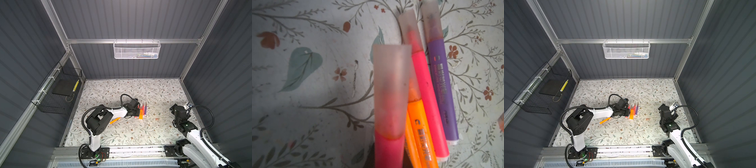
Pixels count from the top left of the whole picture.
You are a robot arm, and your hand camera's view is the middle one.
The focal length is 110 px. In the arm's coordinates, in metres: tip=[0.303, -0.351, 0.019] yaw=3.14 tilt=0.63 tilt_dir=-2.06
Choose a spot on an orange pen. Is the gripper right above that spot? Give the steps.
Orange pen: at (423, 140)
Going straight down, the gripper lands at: (383, 146)
Error right in the picture ~ 0.029 m
Error up in the picture ~ 0.006 m
Picture right, in the arm's axes = (cos(yaw), sin(yaw)) = (cos(3.14), sin(3.14)) = (-1.000, 0.002)
Picture up, in the arm's axes = (-sin(yaw), cos(yaw)) = (-0.002, -1.000)
Move = error right * picture right + error up * picture up = 0.029 * (-1.000, 0.002) + 0.006 * (-0.002, -1.000) = (-0.029, -0.006) m
Target = tip + move = (0.303, -0.351) + (-0.029, -0.006) = (0.274, -0.357) m
Distance to move = sqrt((-0.029)**2 + (-0.006)**2) = 0.030 m
Lined up (within 0.02 m)? 0.030 >= 0.02, so no
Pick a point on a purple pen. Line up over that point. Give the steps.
Purple pen: at (443, 94)
Going straight down, the gripper lands at: (383, 146)
Error right in the picture ~ 0.055 m
Error up in the picture ~ 0.041 m
Picture right, in the arm's axes = (cos(yaw), sin(yaw)) = (cos(3.14), sin(3.14)) = (-1.000, 0.002)
Picture up, in the arm's axes = (-sin(yaw), cos(yaw)) = (-0.002, -1.000)
Move = error right * picture right + error up * picture up = 0.055 * (-1.000, 0.002) + 0.041 * (-0.002, -1.000) = (-0.055, -0.041) m
Target = tip + move = (0.303, -0.351) + (-0.055, -0.041) = (0.248, -0.392) m
Distance to move = sqrt((-0.055)**2 + (-0.041)**2) = 0.069 m
Lined up to begin with (within 0.02 m)? 0.069 >= 0.02, so no
